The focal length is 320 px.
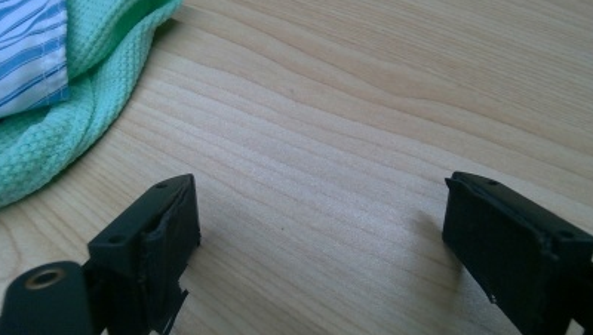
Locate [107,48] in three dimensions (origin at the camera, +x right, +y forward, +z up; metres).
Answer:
(-0.076, 0.129, 0.048)

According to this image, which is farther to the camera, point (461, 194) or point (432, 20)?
point (432, 20)

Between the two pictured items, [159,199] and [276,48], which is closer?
[159,199]

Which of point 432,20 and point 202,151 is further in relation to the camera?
point 432,20

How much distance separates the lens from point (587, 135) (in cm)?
12.0

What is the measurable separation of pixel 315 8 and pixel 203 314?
0.143 m

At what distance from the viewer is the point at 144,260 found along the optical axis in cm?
6.0

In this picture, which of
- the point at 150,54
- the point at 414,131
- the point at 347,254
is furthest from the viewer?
the point at 150,54

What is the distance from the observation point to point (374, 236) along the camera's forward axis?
103 millimetres

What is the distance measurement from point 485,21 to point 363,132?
0.090 metres

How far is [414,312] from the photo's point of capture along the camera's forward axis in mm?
92

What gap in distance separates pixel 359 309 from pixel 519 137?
0.088 metres

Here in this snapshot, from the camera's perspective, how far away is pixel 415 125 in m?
0.124

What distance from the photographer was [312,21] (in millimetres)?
154

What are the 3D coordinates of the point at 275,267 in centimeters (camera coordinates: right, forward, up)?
(-0.7, 9.8, -3.1)

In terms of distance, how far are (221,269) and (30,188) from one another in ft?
0.240

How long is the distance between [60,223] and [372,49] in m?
0.138

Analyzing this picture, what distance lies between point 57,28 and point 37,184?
5.7 centimetres

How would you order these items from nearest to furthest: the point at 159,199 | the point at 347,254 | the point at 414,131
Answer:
1. the point at 159,199
2. the point at 347,254
3. the point at 414,131

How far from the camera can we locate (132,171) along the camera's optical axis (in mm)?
115

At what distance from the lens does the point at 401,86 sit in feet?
0.437

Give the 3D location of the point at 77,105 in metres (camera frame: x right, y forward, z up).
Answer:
(-0.084, 0.123, 0.024)

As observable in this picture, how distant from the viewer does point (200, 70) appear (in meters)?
0.139
